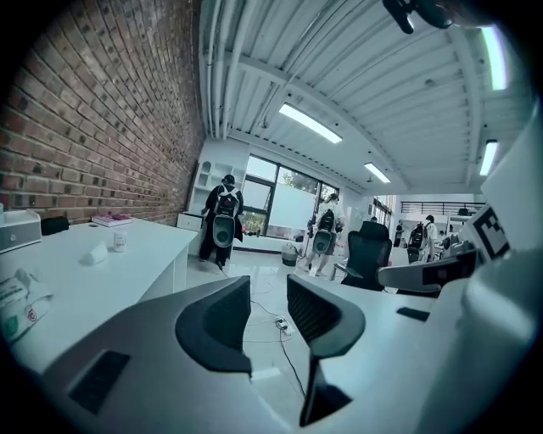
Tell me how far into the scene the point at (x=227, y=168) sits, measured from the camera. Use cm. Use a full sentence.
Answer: Seen from the camera, the point at (x=227, y=168) lies at a depth of 257 centimetres.
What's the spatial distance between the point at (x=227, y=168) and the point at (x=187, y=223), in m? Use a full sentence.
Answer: The 3D distance between the point at (x=227, y=168) and the point at (x=187, y=223) comes to 1.42 metres.
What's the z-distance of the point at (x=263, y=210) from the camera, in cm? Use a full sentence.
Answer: The distance from the camera to the point at (x=263, y=210) is 342 centimetres.
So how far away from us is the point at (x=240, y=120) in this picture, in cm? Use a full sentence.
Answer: From the viewpoint of this photo, the point at (x=240, y=120) is 239 centimetres away.
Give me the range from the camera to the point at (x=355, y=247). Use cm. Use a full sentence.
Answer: From the viewpoint of this photo, the point at (x=355, y=247) is 109 centimetres away.
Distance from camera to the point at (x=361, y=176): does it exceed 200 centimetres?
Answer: Yes
